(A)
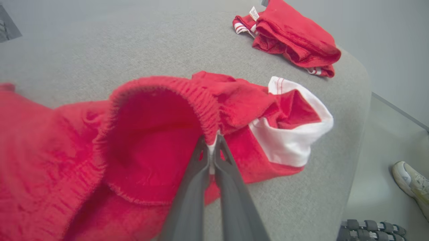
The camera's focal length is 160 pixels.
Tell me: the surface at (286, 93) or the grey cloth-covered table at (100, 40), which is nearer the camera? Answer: surface at (286, 93)
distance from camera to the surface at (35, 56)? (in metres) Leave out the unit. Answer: 0.185
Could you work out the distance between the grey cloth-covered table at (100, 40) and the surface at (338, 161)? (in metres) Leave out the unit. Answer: 0.345
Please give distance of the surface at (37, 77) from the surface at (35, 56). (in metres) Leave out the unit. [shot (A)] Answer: 0.045
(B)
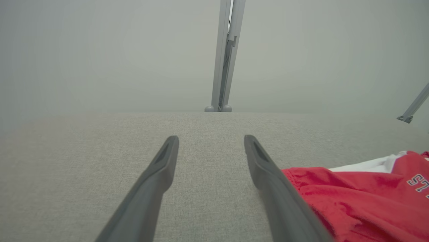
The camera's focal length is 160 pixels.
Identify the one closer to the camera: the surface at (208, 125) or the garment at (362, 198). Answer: garment at (362, 198)
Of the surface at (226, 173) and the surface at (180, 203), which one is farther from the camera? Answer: surface at (226, 173)
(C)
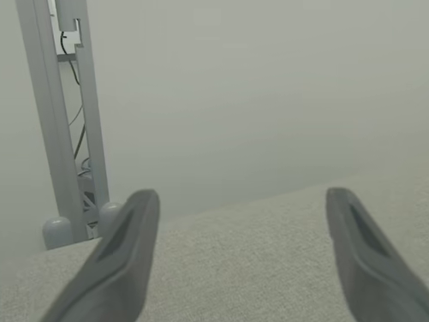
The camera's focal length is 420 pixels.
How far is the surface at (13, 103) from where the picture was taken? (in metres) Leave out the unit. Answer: 0.529
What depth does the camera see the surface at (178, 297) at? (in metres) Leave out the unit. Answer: 0.271
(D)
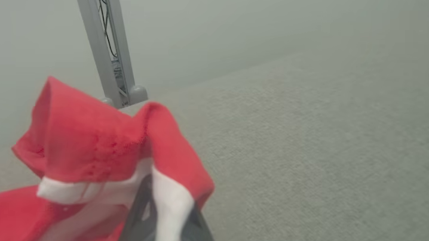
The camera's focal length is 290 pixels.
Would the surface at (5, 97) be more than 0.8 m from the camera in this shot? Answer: no
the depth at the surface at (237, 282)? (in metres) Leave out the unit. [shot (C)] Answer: 0.281
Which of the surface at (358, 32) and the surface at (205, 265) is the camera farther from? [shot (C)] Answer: surface at (358, 32)
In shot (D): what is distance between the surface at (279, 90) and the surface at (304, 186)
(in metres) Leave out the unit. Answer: 0.154
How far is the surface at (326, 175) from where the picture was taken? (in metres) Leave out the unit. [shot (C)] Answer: 0.779
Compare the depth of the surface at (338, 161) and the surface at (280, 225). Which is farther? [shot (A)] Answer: surface at (338, 161)
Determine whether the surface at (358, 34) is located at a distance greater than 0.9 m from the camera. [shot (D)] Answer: no
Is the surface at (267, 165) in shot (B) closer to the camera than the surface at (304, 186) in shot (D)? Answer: yes
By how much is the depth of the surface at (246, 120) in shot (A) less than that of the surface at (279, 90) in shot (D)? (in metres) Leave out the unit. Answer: 0.239
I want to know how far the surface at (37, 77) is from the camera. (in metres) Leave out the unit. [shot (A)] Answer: 0.166
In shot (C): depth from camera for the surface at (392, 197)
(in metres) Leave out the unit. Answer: 0.395
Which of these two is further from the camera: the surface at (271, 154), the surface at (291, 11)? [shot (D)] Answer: surface at (291, 11)
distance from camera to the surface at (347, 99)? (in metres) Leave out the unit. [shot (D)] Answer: 0.335
